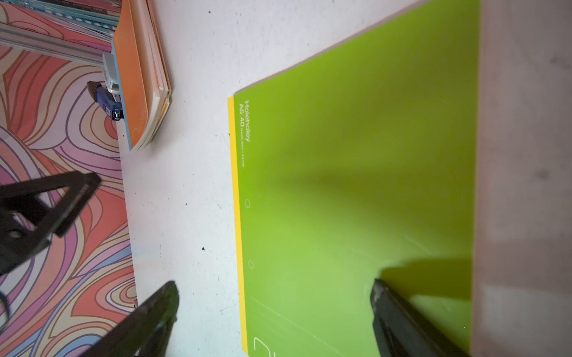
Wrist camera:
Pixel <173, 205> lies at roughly 304 millimeters from the camera.
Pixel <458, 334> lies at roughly 81 millimeters from the camera.
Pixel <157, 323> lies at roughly 78 millimeters from the camera.
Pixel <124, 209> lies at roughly 646 millimeters from the camera.
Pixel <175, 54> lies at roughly 253 millimeters from the camera.
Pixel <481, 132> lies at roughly 71 millimeters from the camera.
